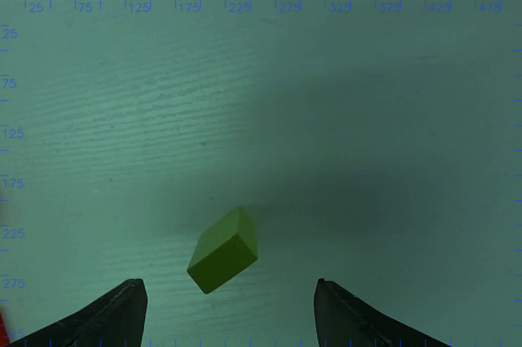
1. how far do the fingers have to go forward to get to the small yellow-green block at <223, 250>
Along the gripper's pointing direction, the small yellow-green block at <223, 250> lies ahead of the fingertips by 1.7 cm.
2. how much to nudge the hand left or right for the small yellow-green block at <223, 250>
Centering the tool tip on the small yellow-green block at <223, 250> calls for a sideways translation of 0.2 cm left.
